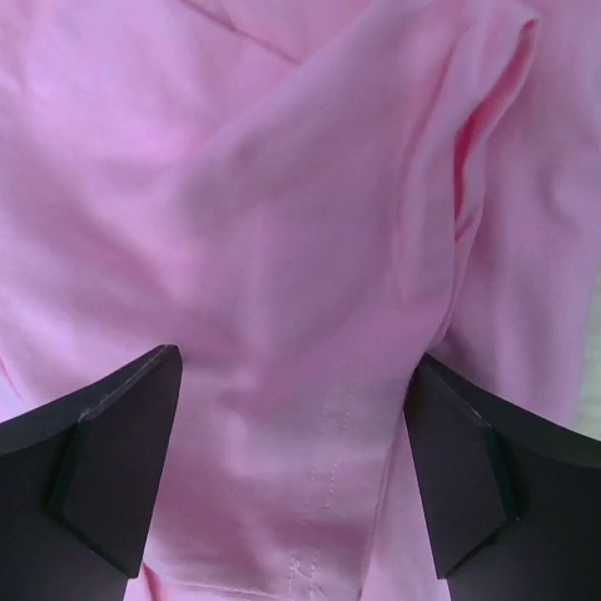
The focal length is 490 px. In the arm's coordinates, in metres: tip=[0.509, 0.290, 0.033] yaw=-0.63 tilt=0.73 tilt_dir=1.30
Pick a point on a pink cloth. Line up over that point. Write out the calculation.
Pink cloth: pixel (309, 193)
Where the gripper would land: (287, 359)
Error right in the image ≈ 0.008 m
Error up in the image ≈ 0.049 m
Image right, in the arm's axes = (cos(yaw), sin(yaw)) = (cos(-0.63), sin(-0.63)) = (0.808, -0.589)
Image up, in the arm's axes = (-sin(yaw), cos(yaw)) = (0.589, 0.808)
Move = error right × image right + error up × image up = 0.008 × (0.808, -0.589) + 0.049 × (0.589, 0.808) = (0.035, 0.035) m
New position = tip + move = (0.509, 0.290) + (0.035, 0.035) = (0.544, 0.325) m
Distance to move = √(0.035² + 0.035²) = 0.049 m
Lined up before moving (within 0.02 m)? 0.049 ≥ 0.02, so no
